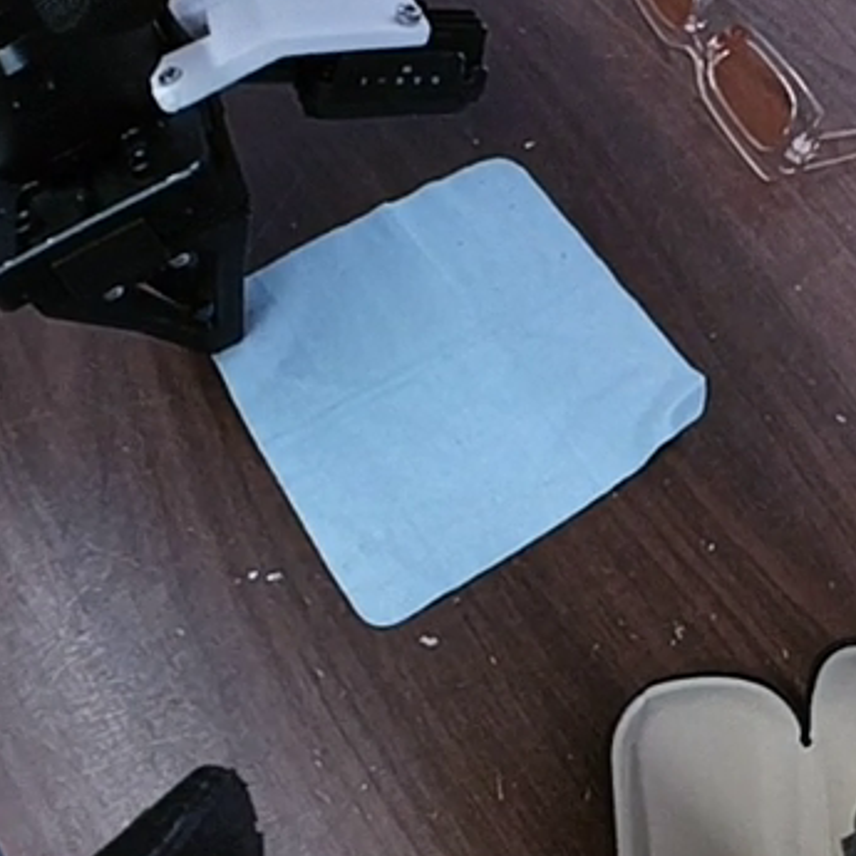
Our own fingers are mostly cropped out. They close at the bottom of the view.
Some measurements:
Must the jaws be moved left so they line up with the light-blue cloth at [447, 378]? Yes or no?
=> yes
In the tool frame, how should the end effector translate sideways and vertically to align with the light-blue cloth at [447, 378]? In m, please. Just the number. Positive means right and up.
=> [-0.033, -0.028]
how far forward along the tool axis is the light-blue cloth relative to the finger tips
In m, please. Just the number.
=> 0.191
